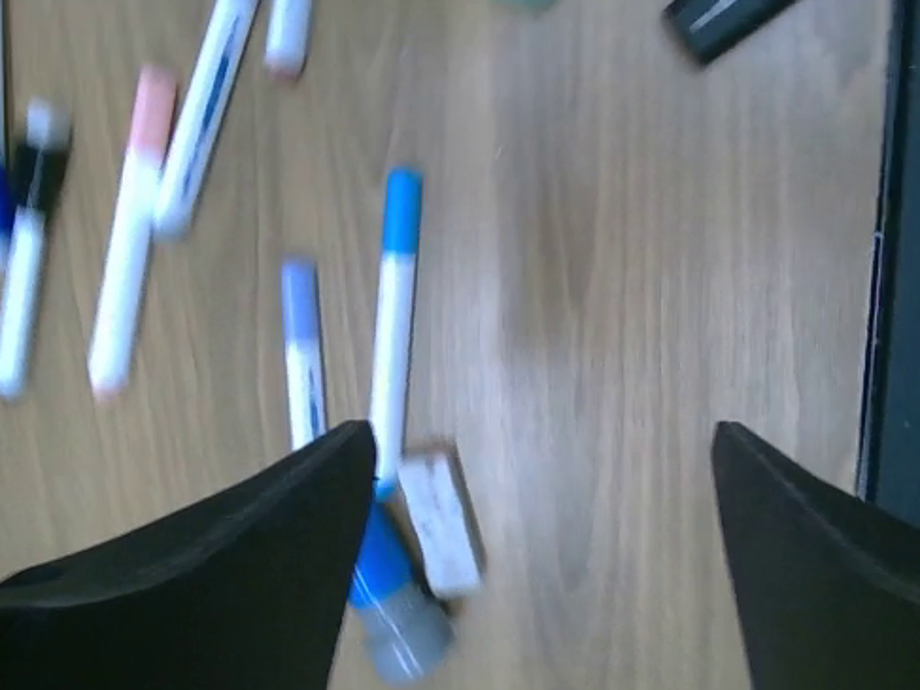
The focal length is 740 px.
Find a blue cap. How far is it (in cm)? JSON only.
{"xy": [403, 186], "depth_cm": 26.7}
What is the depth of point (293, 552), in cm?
10.8
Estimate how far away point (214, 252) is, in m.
0.28
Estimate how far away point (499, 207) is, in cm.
27.4
